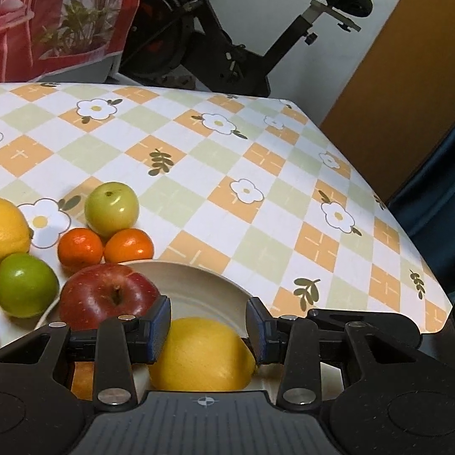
### Were the photo printed and hung upside down on a wall, which of the pale green apple located at 111,208 or the red apple located at 97,293 would be seen nearer the ceiling?
the red apple

### Suppose the arm on whichever side of the frame is closer handles the pale green apple located at 111,208. Is that the right-side arm?
no

